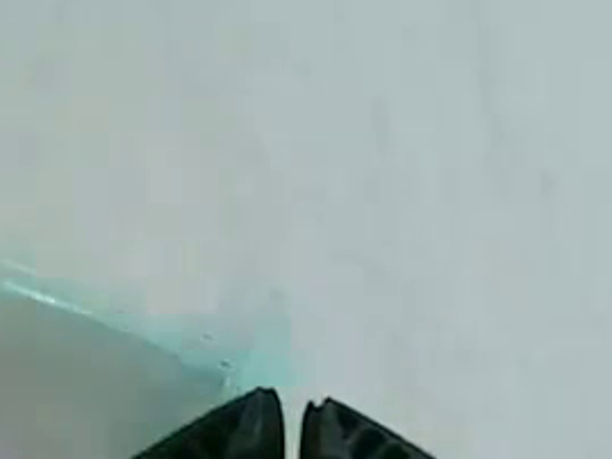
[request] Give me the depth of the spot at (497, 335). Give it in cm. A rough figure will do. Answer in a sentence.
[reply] The spot at (497, 335) has a depth from the camera of 24 centimetres.
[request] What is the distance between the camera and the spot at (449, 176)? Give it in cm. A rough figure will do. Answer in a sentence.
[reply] The spot at (449, 176) appears at a camera distance of 24 centimetres.
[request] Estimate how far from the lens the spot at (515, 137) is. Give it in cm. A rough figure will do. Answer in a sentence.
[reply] The depth of the spot at (515, 137) is 25 centimetres.
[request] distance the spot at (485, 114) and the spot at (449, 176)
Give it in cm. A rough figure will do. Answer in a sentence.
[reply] In the real scene, the spot at (485, 114) and the spot at (449, 176) are separated by 2 centimetres, point to point.
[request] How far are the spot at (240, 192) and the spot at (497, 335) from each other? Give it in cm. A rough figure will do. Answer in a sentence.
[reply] Between the spot at (240, 192) and the spot at (497, 335), the distance is 7 centimetres.
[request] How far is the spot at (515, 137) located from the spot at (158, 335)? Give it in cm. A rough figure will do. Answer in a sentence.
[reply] The distance from the spot at (515, 137) to the spot at (158, 335) is 10 centimetres.
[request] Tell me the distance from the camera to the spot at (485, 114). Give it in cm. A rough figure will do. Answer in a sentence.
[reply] Along the camera's viewing axis, the spot at (485, 114) is 25 centimetres out.
